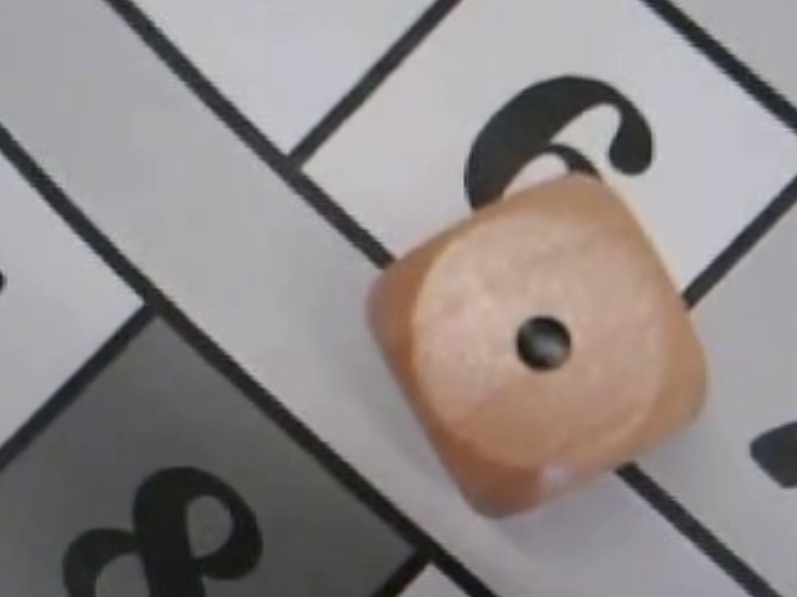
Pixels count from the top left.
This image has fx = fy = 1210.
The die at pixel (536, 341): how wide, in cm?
About 2.8 cm.
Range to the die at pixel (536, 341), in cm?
About 11.9 cm.
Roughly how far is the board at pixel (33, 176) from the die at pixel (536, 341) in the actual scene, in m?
About 0.072 m.
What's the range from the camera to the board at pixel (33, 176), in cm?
About 15.2 cm.
